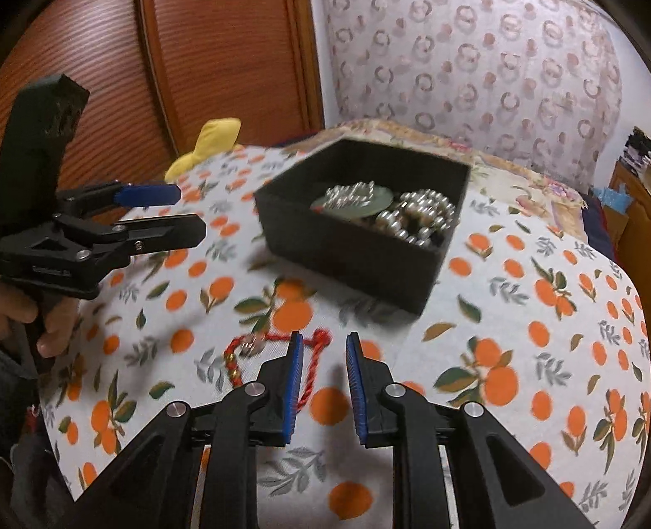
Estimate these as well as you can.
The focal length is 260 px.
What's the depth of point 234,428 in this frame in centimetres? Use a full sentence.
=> The depth of point 234,428 is 5.8 cm.
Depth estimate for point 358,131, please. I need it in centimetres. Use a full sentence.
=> From where the picture was taken, point 358,131 is about 112.3 cm away.
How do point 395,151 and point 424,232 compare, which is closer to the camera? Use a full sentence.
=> Of the two, point 395,151 and point 424,232, the one nearest the camera is point 424,232.
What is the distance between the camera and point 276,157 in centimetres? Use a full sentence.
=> The camera is separated from point 276,157 by 36.2 cm.
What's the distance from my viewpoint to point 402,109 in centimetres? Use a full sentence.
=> From the viewpoint of this photo, point 402,109 is 169.9 cm away.
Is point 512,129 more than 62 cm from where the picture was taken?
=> Yes
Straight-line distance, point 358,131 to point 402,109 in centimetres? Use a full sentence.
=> The distance separating point 358,131 and point 402,109 is roughly 93.4 cm.
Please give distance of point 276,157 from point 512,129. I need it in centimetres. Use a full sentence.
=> The Euclidean distance from point 276,157 to point 512,129 measures 187.0 cm.
